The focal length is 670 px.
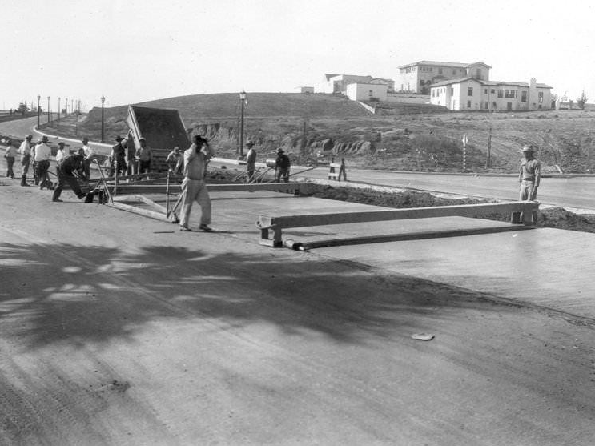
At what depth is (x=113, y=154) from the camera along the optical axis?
23.8 metres

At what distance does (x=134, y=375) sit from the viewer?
494 cm

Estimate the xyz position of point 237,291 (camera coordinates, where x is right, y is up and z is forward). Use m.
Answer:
(-0.69, -0.78, 7.70)

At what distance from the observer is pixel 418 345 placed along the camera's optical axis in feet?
18.8

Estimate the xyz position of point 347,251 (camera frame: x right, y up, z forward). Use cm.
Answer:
(78, -44, 1064)

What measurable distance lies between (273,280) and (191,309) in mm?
1703

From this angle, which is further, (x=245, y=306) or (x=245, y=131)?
(x=245, y=131)

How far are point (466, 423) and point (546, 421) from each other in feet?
1.70

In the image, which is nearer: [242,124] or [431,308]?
[431,308]

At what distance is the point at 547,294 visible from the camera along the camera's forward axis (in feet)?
25.6

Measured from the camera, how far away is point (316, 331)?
613cm

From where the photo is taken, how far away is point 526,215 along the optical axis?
1379 centimetres

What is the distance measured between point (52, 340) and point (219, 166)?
1271 inches

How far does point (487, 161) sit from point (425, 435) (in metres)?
40.2

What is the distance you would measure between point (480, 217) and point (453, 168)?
90.8ft

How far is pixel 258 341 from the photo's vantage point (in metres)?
5.81

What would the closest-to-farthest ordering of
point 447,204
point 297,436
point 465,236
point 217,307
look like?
point 297,436 → point 217,307 → point 465,236 → point 447,204

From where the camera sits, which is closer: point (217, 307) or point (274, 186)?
point (217, 307)

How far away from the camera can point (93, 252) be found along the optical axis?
10.0 m

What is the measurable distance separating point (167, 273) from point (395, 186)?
715 inches

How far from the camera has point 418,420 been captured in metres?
4.22

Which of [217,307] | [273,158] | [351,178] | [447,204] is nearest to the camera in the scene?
[217,307]

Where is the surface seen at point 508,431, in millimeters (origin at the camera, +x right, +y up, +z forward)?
(1275, -1260, 4073)
